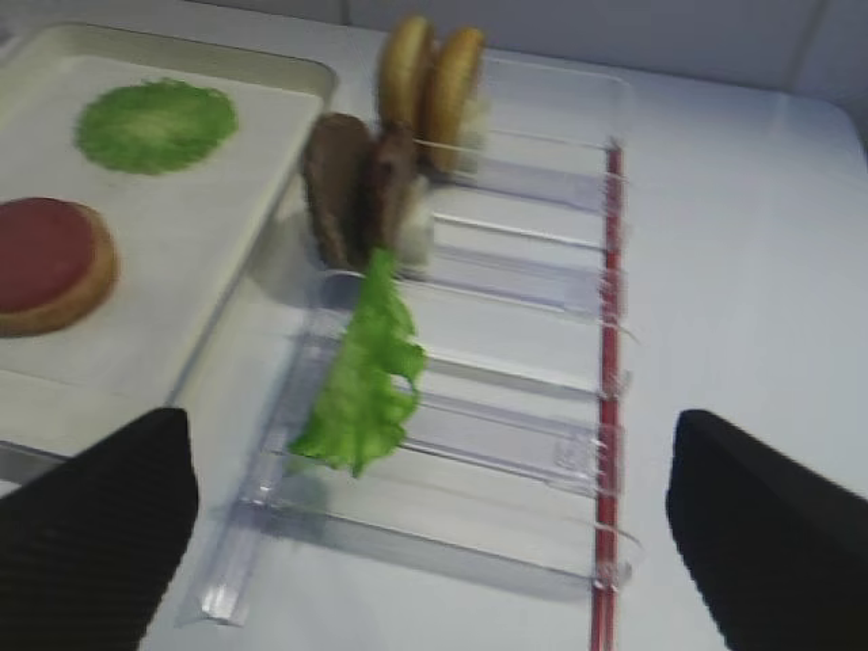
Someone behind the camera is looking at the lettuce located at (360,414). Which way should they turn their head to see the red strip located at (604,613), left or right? right
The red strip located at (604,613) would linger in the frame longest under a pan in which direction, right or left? right
